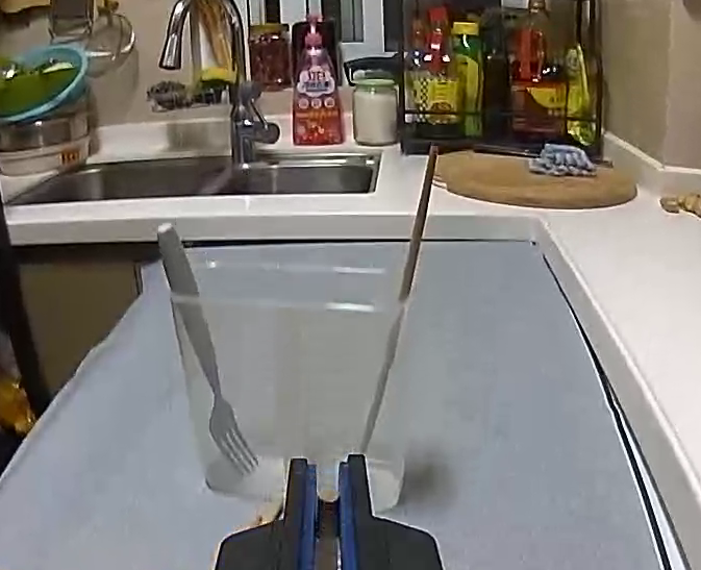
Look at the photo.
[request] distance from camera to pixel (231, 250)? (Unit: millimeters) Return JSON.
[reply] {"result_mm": 873}
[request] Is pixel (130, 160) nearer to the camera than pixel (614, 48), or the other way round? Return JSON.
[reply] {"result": "pixel (614, 48)"}
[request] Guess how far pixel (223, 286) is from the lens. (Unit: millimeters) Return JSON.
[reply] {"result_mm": 384}
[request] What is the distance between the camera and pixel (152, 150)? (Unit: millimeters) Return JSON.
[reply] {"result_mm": 1404}
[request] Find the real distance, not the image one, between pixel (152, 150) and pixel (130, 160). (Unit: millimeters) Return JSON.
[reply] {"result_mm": 64}
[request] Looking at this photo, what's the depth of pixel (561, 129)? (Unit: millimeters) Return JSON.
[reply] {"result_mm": 1182}
